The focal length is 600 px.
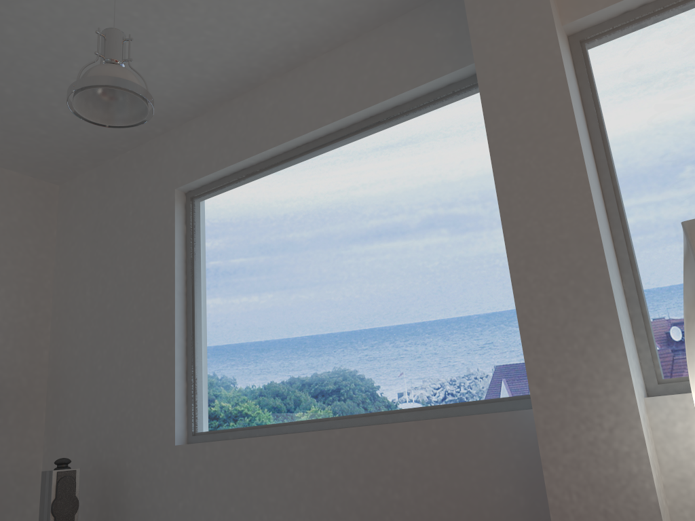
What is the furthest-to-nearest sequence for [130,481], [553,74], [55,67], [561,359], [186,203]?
[186,203] → [130,481] → [55,67] → [553,74] → [561,359]

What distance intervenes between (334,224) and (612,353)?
5.98 ft

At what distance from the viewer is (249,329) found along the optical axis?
3.90 m

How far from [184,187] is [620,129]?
2921 mm

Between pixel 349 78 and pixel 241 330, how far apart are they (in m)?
1.74

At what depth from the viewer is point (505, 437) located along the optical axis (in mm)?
2731

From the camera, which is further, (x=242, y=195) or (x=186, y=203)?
(x=186, y=203)

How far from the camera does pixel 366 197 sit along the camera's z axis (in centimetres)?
359

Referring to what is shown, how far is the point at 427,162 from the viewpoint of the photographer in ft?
11.1

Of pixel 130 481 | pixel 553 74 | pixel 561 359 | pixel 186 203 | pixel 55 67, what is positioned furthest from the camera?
pixel 186 203

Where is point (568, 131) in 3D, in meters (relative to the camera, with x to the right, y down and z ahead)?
(0.97, -0.56, 2.64)

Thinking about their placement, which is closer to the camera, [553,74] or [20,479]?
[553,74]

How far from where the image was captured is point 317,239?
12.2ft

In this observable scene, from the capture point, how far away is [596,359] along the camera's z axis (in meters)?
2.39

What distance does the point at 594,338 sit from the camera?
7.92 ft

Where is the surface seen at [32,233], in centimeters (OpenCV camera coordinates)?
(-262, -23, 500)

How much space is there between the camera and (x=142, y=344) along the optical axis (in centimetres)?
426

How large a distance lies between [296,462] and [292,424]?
0.26 meters

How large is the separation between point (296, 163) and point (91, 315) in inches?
82.1

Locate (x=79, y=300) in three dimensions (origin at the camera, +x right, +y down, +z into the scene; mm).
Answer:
(-2133, 322, 4795)

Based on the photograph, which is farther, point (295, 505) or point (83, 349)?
point (83, 349)

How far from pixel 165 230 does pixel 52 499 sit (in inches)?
74.4

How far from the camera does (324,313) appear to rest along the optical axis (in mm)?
3593
